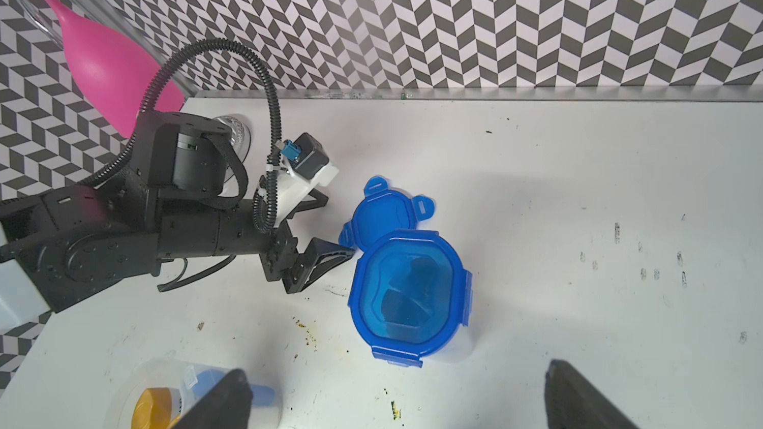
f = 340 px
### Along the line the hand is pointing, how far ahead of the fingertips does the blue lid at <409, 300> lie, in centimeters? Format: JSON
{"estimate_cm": 12.0}

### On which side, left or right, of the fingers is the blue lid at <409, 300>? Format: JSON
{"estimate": "right"}

